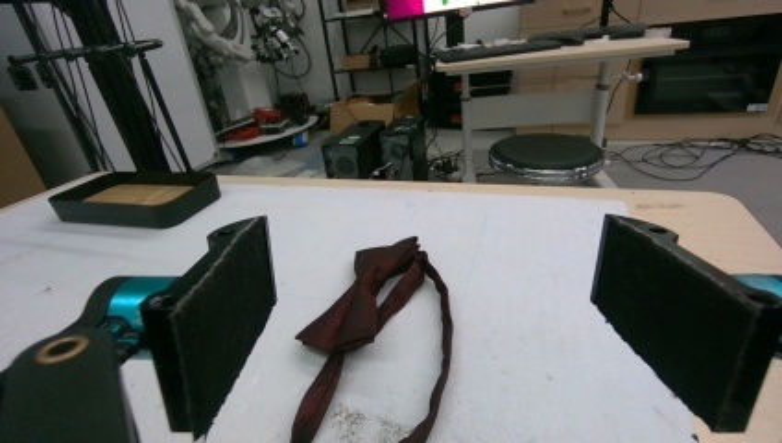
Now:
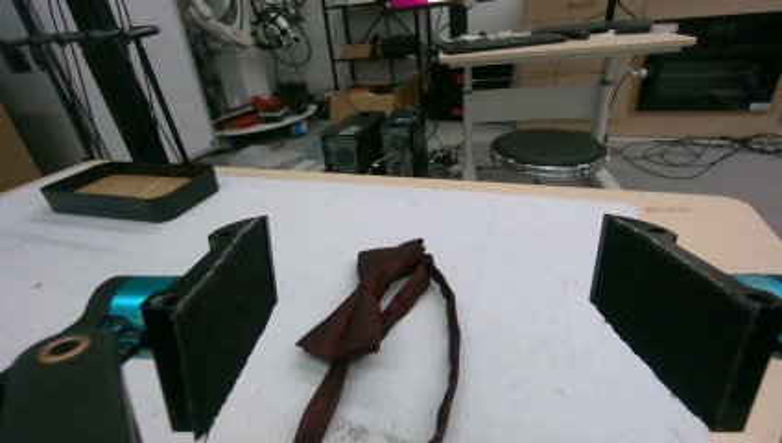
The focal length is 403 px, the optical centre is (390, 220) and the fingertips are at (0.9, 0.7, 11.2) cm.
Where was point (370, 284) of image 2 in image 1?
[366, 280]
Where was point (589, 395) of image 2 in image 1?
[576, 379]
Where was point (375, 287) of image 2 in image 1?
[371, 282]
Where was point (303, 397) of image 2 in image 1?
[302, 387]
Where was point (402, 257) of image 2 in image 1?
[398, 254]
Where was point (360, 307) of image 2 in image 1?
[356, 301]
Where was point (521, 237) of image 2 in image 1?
[513, 234]
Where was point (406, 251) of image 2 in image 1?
[401, 249]
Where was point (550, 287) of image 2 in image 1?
[541, 280]
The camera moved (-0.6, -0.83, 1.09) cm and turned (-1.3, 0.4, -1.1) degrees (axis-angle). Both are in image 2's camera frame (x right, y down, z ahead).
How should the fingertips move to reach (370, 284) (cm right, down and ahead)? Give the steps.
Same point in image 1: (366, 280)
Lens distortion: small
Without the rotation = (366, 280) rotated by (1.3, -0.4, 1.1) degrees = (362, 270)
Parallax in y = 270 - 284 = -14 px
Pixels from centre = 270 - 220 = 50 px
Depth = (focal length * move down - pixels from centre * move ahead) / parallax = (403 * (-0.83) - 50 * 1.09) / (-14) = (-334.49 - 54.5) / (-14) = -388.99 / (-14) = 27.8 cm
Right of the camera = (x - centre x) * depth / focal length = (370 - 390) * 27.8 / 403 = -1.4 cm
Down from the camera = (y - centre y) * depth / focal length = (284 - 220) * 27.8 / 403 = 4.4 cm
Offset = (right, down, depth) - fingertips = (-1.4, 4.4, 27.8) - (0.9, 0.7, 11.2) = (-2.3, 3.7, 16.6) cm
Between the fingers? no
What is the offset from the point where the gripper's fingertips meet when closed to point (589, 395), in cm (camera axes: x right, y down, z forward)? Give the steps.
Same point in image 1: (576, 379)
Lens distortion: small
Without the rotation = (576, 379) rotated by (1.3, -0.4, 1.1) degrees = (568, 372)
Parallax in y = 372 - 395 = -23 px
Pixels from centre = 372 - 220 = 152 px
Depth = (focal length * move down - pixels from centre * move ahead) / parallax = (403 * (-0.83) - 152 * 1.09) / (-23) = (-334.49 - 165.68) / (-23) = -500.17 / (-23) = 21.7 cm
Right of the camera = (x - centre x) * depth / focal length = (589 - 390) * 21.7 / 403 = 10.7 cm
Down from the camera = (y - centre y) * depth / focal length = (395 - 220) * 21.7 / 403 = 9.4 cm
Offset = (right, down, depth) - fingertips = (10.7, 9.4, 21.7) - (0.9, 0.7, 11.2) = (9.8, 8.7, 10.5) cm
Between the fingers? no
